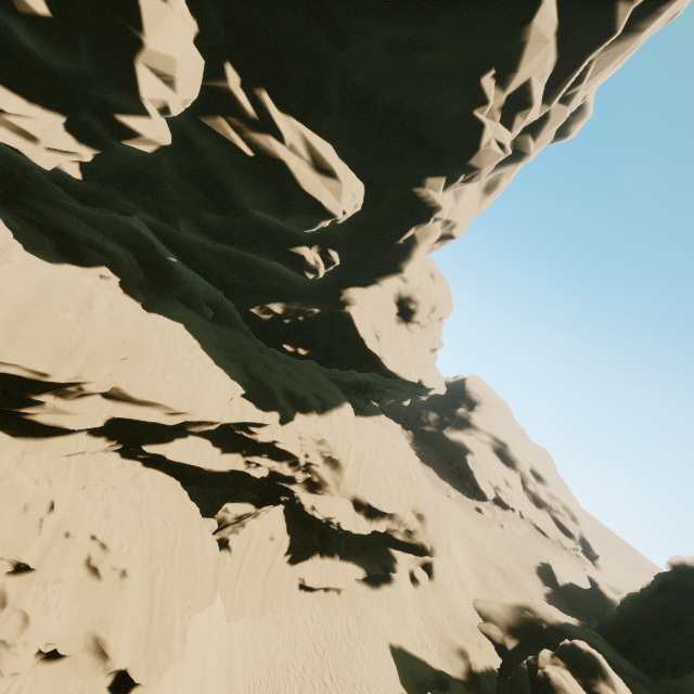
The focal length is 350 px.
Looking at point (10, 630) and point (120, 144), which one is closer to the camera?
point (10, 630)

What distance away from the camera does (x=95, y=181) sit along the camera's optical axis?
37.7 feet

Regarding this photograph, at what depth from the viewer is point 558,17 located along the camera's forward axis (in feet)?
46.9

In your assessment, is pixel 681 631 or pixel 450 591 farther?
pixel 450 591

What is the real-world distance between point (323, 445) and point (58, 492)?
1328 centimetres

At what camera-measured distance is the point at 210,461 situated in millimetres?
15805

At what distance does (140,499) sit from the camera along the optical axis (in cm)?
1238

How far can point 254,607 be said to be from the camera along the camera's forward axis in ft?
53.7

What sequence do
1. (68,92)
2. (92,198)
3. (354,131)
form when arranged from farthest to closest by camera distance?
(354,131) → (92,198) → (68,92)

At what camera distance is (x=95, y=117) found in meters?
9.92

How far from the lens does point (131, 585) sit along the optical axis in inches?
368

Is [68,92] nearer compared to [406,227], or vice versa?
[68,92]

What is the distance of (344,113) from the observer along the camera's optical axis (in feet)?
49.3

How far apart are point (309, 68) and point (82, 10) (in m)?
7.49

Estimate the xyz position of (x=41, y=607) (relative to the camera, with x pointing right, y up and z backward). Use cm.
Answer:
(-706, -603, -802)

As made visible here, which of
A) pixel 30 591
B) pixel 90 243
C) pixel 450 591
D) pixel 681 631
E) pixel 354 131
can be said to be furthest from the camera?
pixel 450 591

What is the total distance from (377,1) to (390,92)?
3122 mm

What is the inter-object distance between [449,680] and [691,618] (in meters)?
14.0

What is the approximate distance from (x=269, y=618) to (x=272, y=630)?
0.50 meters

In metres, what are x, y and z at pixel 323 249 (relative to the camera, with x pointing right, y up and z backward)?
(-1.24, 5.17, -18.50)

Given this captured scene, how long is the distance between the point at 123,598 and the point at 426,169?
20.0 meters

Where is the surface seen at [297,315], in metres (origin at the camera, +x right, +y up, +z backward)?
(-2.88, 1.87, -20.23)

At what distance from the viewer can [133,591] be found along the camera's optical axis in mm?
9312
